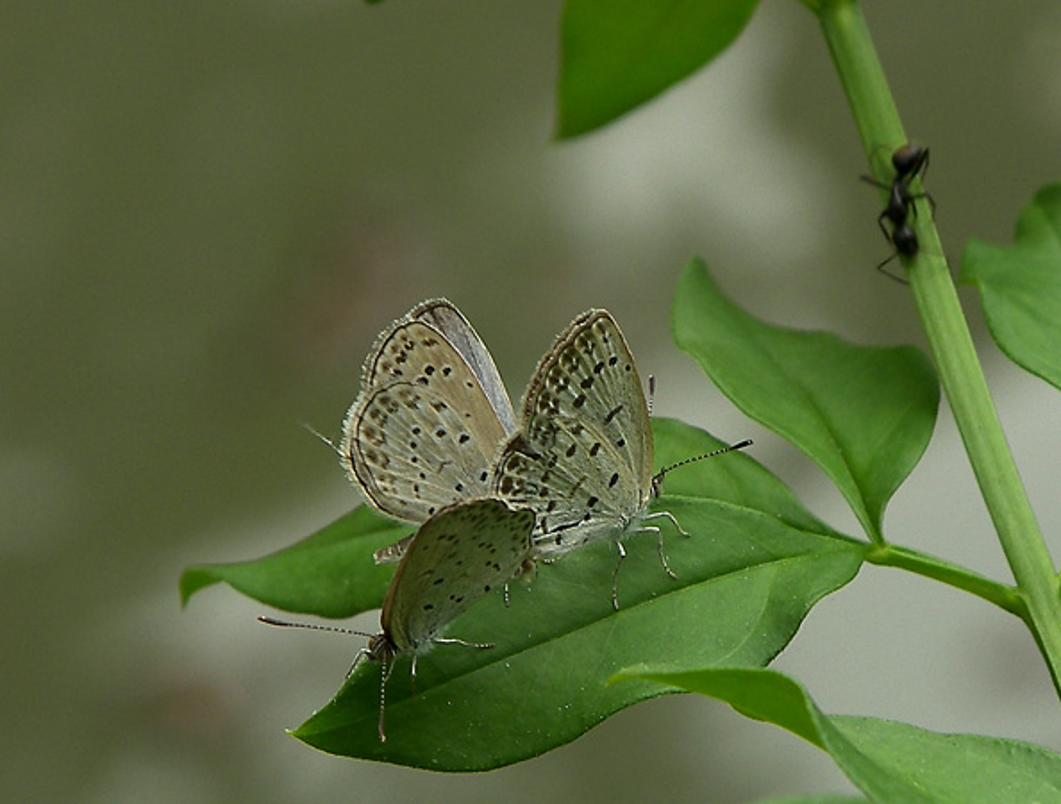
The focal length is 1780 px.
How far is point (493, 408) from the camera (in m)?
0.10
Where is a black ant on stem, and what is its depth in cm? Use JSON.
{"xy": [902, 202], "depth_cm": 9.6}
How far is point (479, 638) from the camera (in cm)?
8.6
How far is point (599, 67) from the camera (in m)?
0.09
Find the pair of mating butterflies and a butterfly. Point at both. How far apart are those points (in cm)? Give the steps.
Pair of mating butterflies: at (492, 465), depth ≈ 9.7 cm
Butterfly: at (586, 445), depth ≈ 9.7 cm
Gap in the image plane ≈ 0.5 cm
Depth gap = 9.7 - 9.7 = 0.0 cm
Distance = √(gap in the image plane² + depth gap²) = √(0.5² + 0.0²) = 0.5 cm
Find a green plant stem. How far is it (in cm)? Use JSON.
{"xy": [949, 576], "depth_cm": 8.4}
